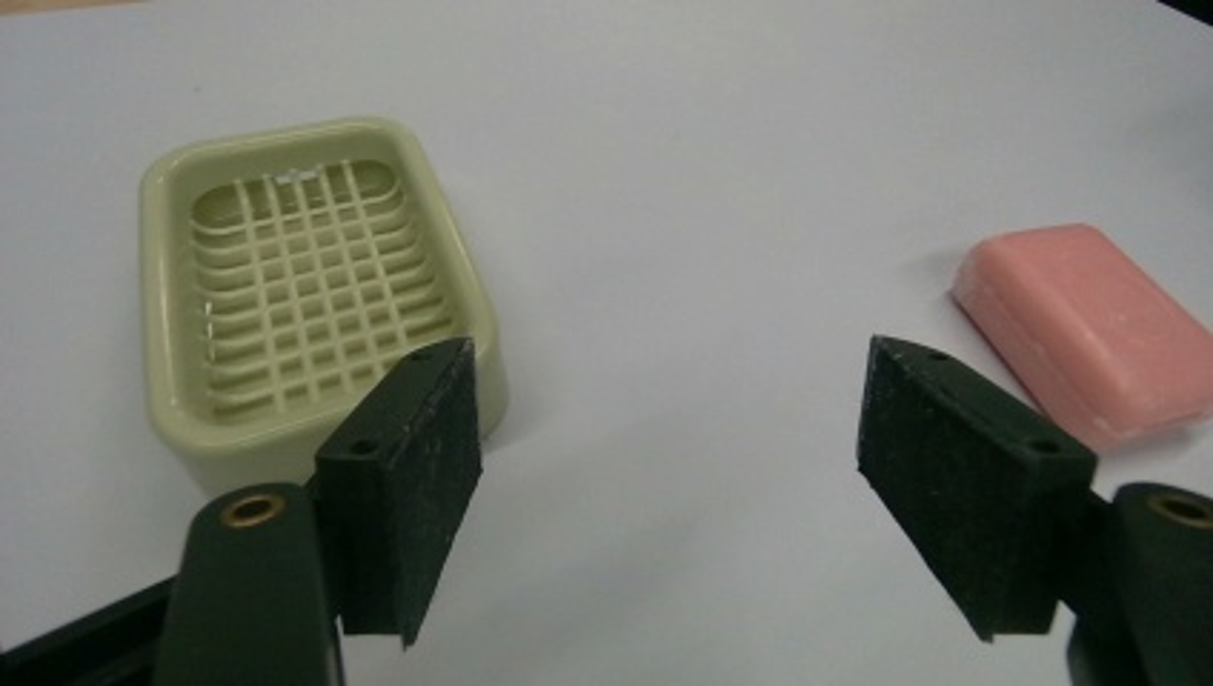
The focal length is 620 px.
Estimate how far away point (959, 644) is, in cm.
15.8
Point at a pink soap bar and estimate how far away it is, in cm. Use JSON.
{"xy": [1094, 330], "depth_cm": 19.1}
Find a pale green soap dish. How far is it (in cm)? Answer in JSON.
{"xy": [307, 278], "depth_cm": 19.2}
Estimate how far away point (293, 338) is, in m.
0.181
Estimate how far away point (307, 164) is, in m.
0.215
